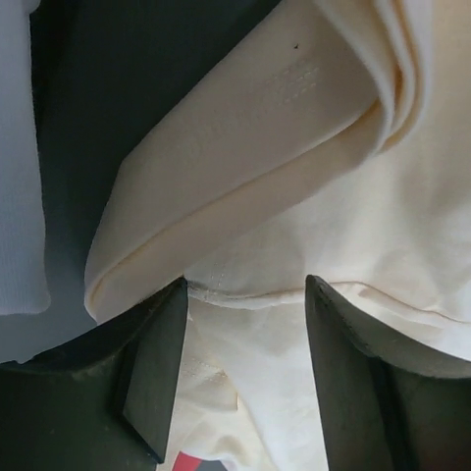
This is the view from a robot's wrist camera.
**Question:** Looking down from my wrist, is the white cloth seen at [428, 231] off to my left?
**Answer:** No

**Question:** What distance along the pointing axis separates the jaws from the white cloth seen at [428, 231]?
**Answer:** Approx. 0.009 m

